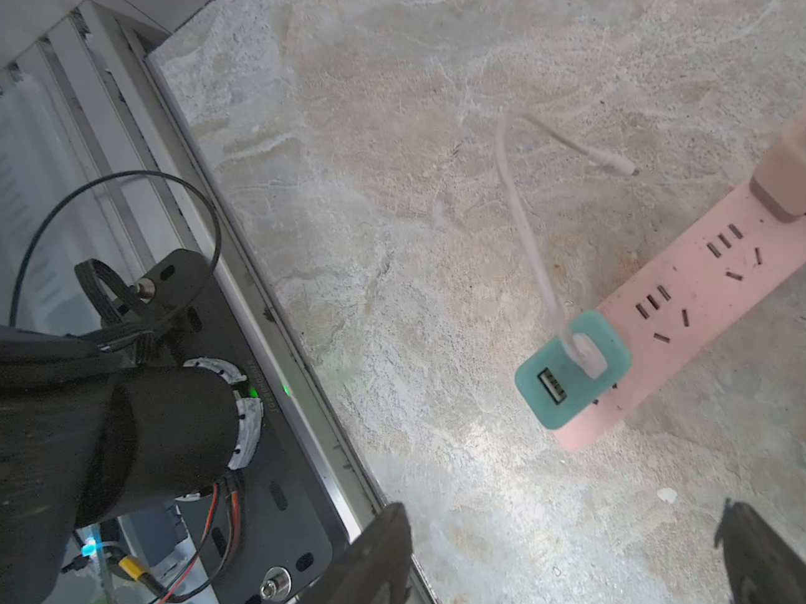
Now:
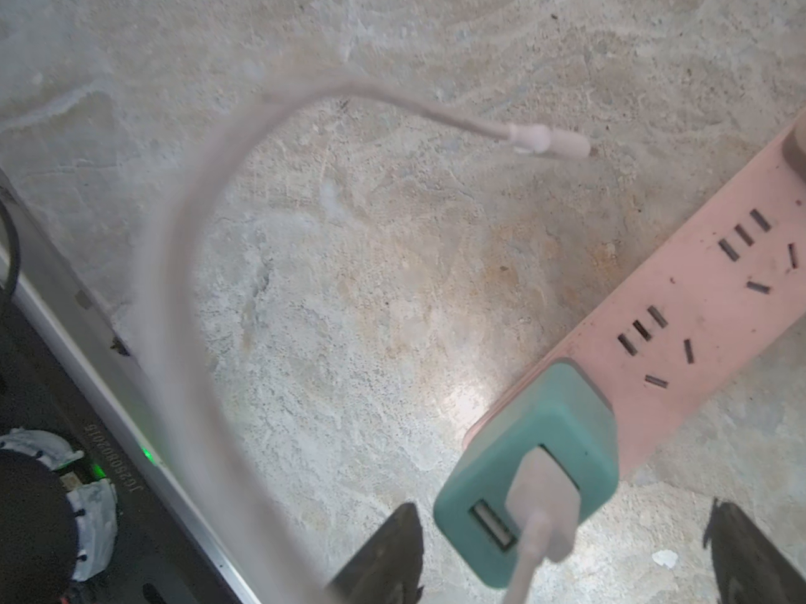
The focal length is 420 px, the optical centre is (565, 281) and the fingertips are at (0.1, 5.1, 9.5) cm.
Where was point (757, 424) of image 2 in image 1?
[740, 390]
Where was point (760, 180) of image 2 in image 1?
[735, 205]
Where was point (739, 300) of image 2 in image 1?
[721, 283]
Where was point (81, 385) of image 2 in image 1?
[248, 334]
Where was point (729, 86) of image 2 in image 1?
[720, 150]
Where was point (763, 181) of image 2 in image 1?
[738, 206]
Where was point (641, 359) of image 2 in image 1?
[652, 321]
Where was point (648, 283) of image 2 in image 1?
[658, 269]
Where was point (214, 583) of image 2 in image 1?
[318, 488]
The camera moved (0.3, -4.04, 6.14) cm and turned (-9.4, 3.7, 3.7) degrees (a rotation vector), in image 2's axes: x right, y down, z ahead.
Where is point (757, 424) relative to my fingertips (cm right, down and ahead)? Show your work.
In image 1: (740, 390)
Lens distortion: small
With the camera's turn undone = (740, 390) rotated by (9.4, -3.7, -3.7) degrees = (709, 307)
Disparity in y = 307 - 424 = -117 px
Pixels from centre = 307 - 281 = 26 px
Depth = (focal length × move down - pixels from centre × move ahead) / disparity = (420 × (-4.04) - 26 × 6.14) / (-117) = (-1696.8 - 159.64) / (-117) = -1856.44 / (-117) = 15.9 cm
Right of the camera ≈ 7.3 cm
Down from the camera ≈ 5.0 cm
Offset = (right, down, depth) - fingertips = (7.3, 5.0, 15.9) - (0.1, 5.1, 9.5) = (7.2, -0.1, 6.4) cm
Between the fingers? no
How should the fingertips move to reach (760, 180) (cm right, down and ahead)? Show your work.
In image 1: (735, 205)
Lens distortion: small
With the camera's turn undone = (735, 205) rotated by (9.4, -3.7, -3.7) degrees = (704, 123)
Disparity in y = 123 - 180 = -57 px
Pixels from centre = 123 - 281 = -158 px
Depth = (focal length × move down - pixels from centre × move ahead) / disparity = (420 × (-4.04) - (-158) × 6.14) / (-57) = (-1696.8 - (-970.12)) / (-57) = -726.68 / (-57) = 12.7 cm
Right of the camera ≈ 6.0 cm
Down from the camera ≈ -2.9 cm
Offset = (right, down, depth) - fingertips = (6.0, -2.9, 12.7) - (0.1, 5.1, 9.5) = (5.9, -8.0, 3.2) cm
Between the fingers? no
